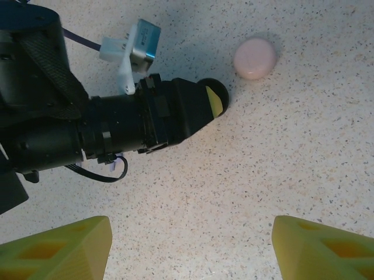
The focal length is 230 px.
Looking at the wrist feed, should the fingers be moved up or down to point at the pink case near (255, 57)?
Up.
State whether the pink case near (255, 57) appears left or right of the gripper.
Right.
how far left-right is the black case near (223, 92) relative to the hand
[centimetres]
Right 4.1 centimeters.
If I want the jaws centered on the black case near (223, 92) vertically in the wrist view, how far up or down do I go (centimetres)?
Up 0.4 centimeters.
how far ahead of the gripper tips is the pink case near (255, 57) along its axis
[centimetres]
21.0 centimeters.
